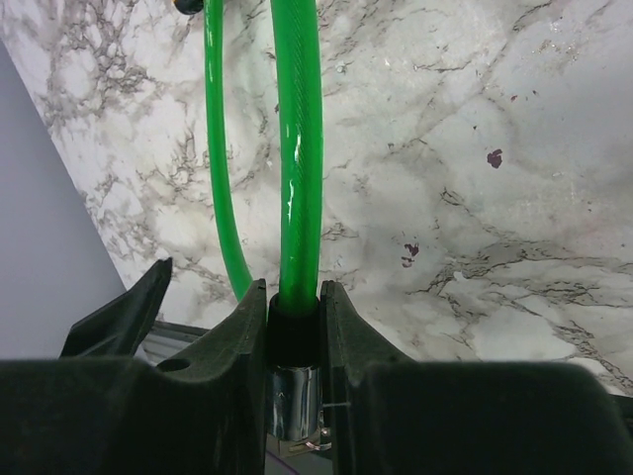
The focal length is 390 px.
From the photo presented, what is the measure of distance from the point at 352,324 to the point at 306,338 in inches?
1.24

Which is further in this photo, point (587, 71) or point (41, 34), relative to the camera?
point (41, 34)

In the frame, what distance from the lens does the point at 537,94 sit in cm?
17.5

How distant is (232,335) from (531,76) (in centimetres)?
17.2

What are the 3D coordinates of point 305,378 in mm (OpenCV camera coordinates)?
(-5, 46, 128)

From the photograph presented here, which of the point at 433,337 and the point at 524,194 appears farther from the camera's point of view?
the point at 433,337

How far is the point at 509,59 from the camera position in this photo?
0.176 metres

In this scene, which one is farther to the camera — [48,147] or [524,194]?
[48,147]

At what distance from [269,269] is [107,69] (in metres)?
0.282

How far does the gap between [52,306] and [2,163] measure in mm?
242

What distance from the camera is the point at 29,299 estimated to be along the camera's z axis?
0.620 m

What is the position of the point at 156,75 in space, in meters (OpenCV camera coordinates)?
(-0.152, -0.154, 0.360)

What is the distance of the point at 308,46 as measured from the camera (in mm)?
104

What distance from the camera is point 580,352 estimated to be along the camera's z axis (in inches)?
8.25

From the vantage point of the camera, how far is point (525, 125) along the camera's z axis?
0.183m

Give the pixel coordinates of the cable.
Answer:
(298, 148)

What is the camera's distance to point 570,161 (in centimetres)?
17.7

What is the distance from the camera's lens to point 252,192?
33.7 centimetres
